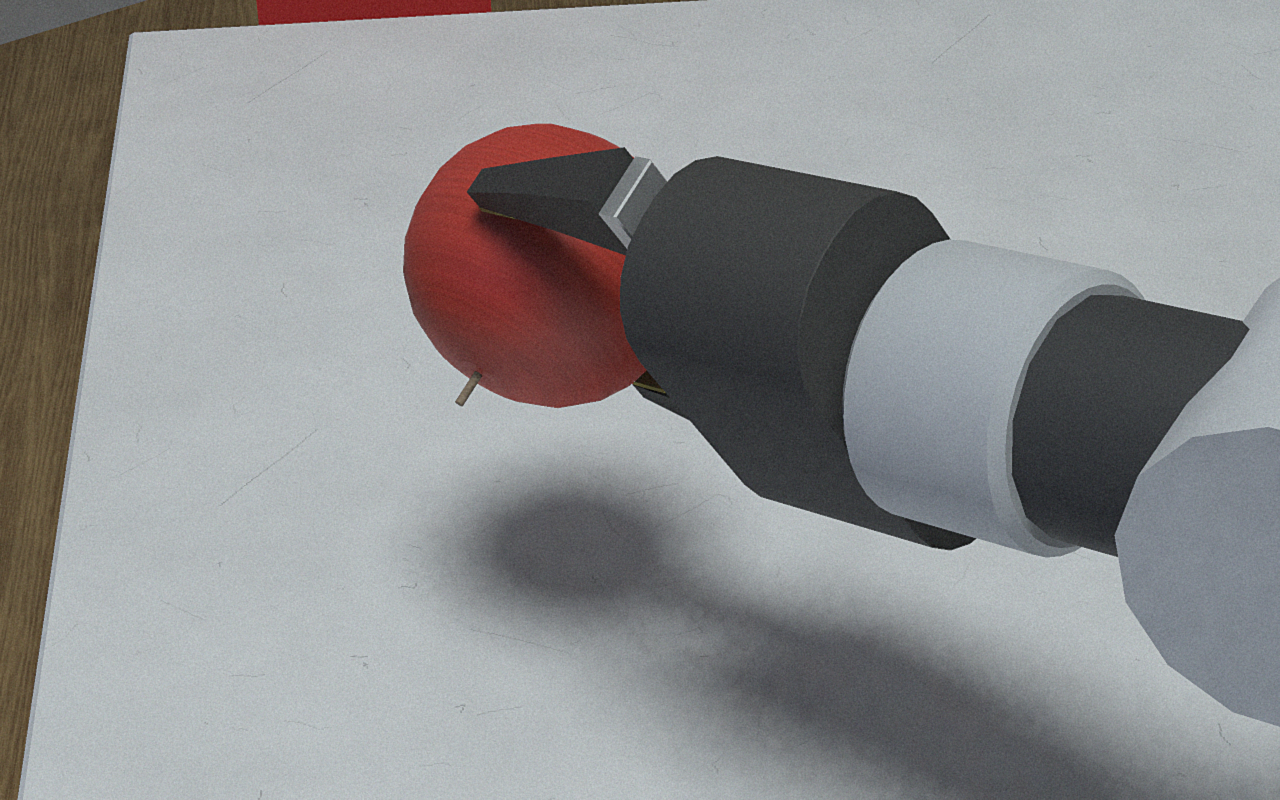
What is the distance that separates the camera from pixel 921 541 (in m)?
0.74

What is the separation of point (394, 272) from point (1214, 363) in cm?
46.8

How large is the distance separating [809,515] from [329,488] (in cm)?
15.5

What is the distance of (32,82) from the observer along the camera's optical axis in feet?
10.23

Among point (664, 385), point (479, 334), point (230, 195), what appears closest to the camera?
point (664, 385)

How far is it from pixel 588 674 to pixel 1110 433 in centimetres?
25.7

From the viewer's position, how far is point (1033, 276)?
688mm

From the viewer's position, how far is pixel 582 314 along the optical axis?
785 millimetres

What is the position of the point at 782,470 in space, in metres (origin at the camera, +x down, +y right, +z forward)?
(0.018, 0.036, 0.752)

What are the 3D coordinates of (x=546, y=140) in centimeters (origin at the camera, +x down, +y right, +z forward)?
(-7.0, -2.5, 79.8)

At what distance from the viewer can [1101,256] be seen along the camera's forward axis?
3.482ft

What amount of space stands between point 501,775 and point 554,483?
142mm

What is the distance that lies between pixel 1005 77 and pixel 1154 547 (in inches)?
22.38

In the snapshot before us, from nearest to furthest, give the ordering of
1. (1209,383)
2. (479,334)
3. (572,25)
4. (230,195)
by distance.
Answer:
(1209,383)
(479,334)
(230,195)
(572,25)

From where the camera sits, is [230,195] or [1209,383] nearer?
[1209,383]

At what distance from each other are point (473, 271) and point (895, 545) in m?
0.20

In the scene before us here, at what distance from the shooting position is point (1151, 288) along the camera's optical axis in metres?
1.04

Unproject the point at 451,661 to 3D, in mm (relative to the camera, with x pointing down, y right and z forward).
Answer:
(78, -56, 880)

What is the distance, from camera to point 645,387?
0.83 m

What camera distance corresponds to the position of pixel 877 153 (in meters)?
1.13

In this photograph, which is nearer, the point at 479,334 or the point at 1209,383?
the point at 1209,383

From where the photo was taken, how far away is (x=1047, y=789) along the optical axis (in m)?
0.83

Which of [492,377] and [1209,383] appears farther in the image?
[492,377]
